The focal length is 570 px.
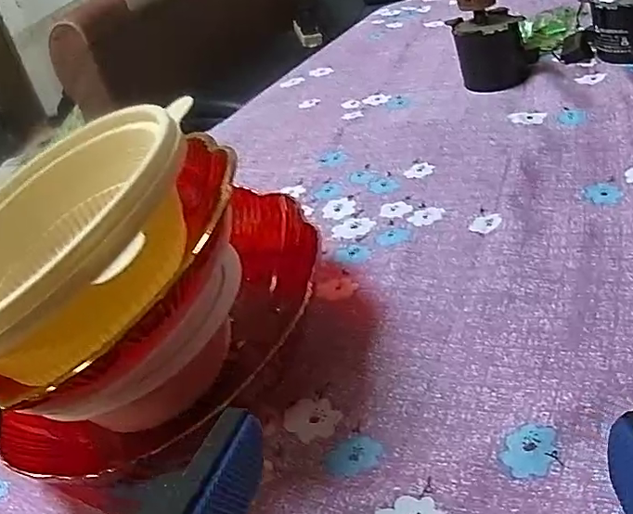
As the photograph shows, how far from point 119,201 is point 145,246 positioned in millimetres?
17

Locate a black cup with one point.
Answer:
(490, 56)

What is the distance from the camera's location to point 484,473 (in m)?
0.19

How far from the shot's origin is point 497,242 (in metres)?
0.29

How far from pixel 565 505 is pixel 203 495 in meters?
0.14

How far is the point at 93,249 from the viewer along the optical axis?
170 millimetres

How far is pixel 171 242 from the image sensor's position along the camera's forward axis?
0.19 meters

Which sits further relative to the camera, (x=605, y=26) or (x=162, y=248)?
(x=605, y=26)

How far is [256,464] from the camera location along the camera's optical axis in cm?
11.4

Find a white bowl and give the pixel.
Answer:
(184, 357)

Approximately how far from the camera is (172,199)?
7.70 inches

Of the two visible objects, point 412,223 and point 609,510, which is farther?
point 412,223

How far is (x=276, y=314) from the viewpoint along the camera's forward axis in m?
0.24

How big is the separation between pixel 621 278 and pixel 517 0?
52.2 centimetres

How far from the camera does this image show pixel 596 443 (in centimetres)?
18.1

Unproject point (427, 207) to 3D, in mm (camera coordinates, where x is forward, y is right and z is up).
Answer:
(340, 67, 30)

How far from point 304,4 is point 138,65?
644mm

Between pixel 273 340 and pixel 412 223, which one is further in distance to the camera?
pixel 412 223

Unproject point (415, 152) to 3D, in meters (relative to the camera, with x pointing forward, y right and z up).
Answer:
(0.396, 0.069, 0.074)
